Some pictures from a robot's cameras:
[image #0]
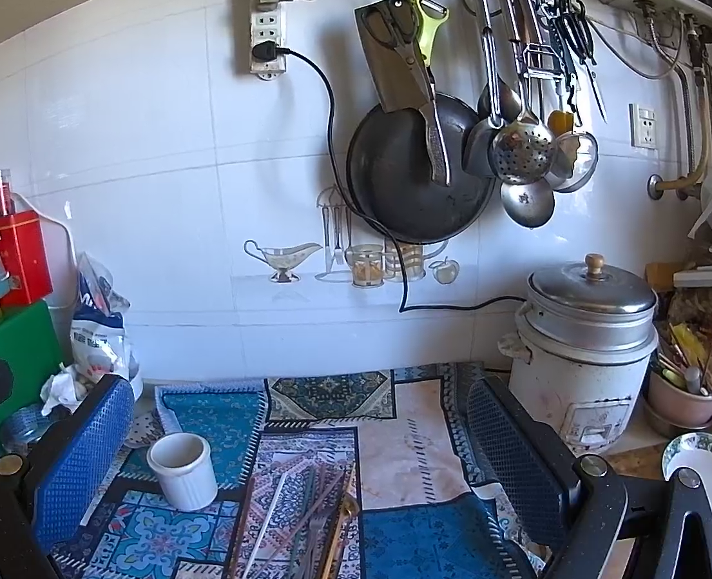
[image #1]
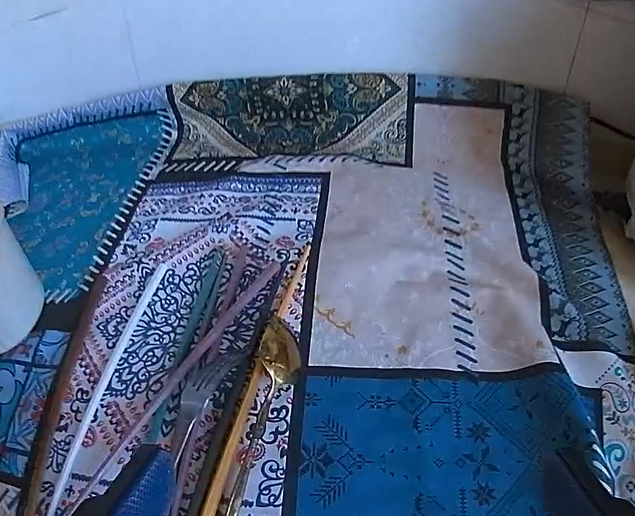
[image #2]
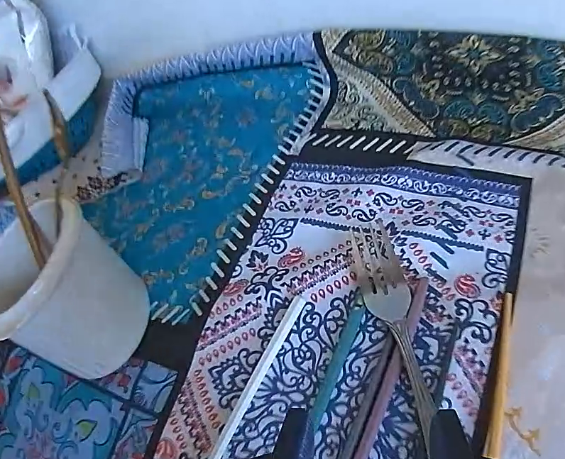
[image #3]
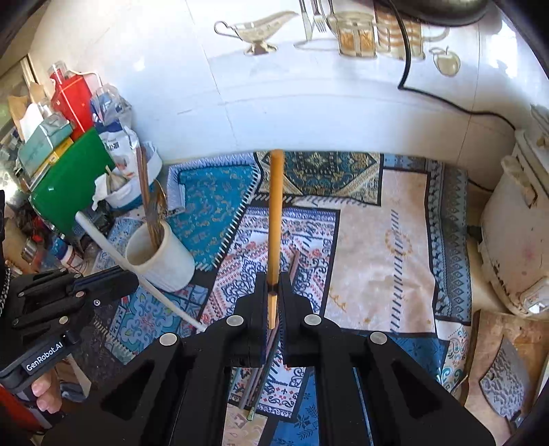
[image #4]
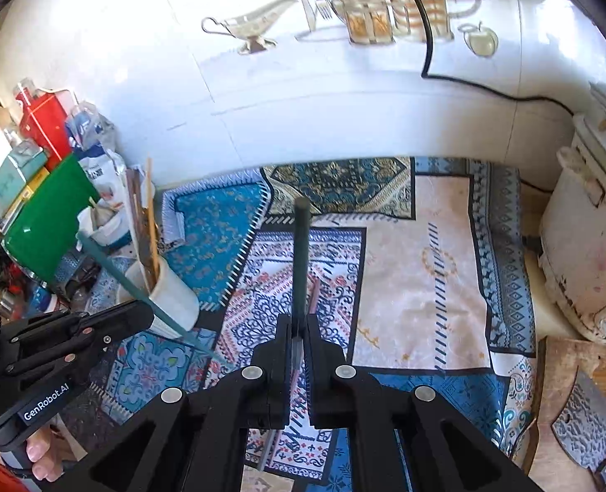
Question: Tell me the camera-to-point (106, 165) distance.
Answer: 13.7 inches

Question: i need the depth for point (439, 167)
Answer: 13.1 inches

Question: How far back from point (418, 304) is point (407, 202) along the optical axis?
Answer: 3.9 inches

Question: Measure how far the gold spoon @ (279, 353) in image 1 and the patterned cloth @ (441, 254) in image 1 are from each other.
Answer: 5.5 inches

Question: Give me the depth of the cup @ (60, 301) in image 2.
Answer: 8.5 inches

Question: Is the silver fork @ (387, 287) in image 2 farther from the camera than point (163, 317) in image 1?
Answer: nope

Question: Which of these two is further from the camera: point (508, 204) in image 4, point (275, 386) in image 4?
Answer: point (508, 204) in image 4

